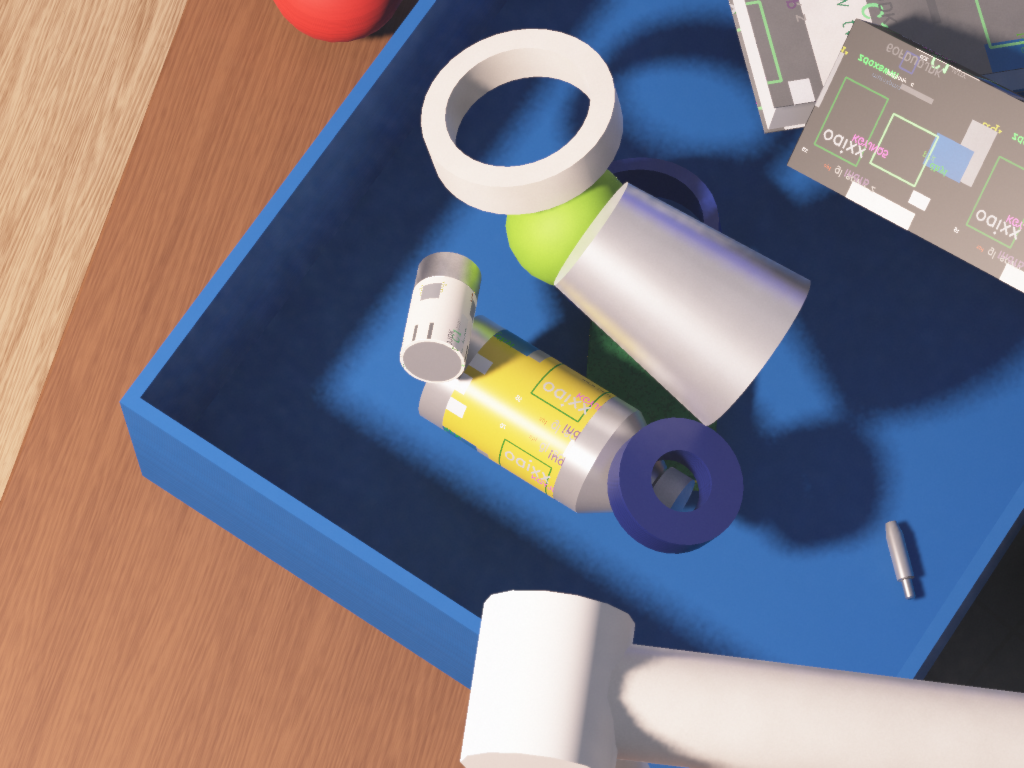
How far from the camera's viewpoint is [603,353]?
1819mm

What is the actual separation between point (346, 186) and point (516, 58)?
117mm

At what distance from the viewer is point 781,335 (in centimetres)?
168.8

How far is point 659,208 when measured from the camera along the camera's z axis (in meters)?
1.706

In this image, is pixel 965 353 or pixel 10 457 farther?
pixel 10 457

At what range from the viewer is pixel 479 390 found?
1.753m

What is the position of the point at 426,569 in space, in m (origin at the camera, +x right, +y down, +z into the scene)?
(-0.045, 0.097, 1.805)

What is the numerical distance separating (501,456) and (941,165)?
0.873 feet

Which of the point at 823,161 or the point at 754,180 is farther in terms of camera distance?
the point at 754,180

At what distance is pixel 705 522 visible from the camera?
67.78 inches

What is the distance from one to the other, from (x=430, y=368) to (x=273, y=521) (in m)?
0.110

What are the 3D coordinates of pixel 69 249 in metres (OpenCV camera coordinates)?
(-0.334, -0.102, 2.614)

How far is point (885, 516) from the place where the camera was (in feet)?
5.958

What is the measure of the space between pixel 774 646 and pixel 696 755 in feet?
1.834

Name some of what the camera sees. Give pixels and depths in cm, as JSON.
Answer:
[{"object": "plug", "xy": [900, 558], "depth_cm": 179.9}]

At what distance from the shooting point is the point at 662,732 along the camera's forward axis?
1231 mm

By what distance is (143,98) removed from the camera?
104.53 inches
